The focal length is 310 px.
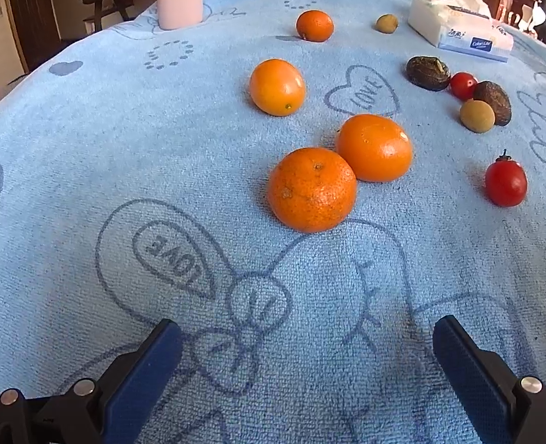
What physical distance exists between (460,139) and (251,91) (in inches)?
5.90

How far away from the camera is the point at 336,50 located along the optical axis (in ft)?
0.854

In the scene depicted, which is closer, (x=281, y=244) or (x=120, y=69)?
(x=281, y=244)

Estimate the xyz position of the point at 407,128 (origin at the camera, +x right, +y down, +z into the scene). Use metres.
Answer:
(0.091, -0.065, 0.194)

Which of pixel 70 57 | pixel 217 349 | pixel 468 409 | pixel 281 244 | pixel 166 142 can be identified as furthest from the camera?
pixel 70 57

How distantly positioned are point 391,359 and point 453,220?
0.085m

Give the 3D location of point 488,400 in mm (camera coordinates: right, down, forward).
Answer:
(56, 48, 58)

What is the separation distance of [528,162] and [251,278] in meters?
0.216

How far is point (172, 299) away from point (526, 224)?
0.642ft

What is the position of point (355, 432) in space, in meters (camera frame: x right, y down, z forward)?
(0.027, 0.072, 0.086)

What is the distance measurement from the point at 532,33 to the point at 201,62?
3503 millimetres

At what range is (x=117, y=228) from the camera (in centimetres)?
14.3

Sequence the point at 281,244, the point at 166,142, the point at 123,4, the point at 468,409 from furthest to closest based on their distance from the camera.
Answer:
1. the point at 123,4
2. the point at 166,142
3. the point at 281,244
4. the point at 468,409

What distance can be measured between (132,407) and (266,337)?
0.189 ft

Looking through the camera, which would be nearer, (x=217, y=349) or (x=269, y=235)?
(x=217, y=349)

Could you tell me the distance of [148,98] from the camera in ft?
0.691

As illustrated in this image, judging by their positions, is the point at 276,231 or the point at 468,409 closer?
the point at 468,409

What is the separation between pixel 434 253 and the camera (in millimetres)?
134

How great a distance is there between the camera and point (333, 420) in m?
0.090

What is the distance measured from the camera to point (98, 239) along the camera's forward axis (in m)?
0.138

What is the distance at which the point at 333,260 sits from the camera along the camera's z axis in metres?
0.133

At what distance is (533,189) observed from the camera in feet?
0.518

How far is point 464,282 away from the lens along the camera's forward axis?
0.123 m
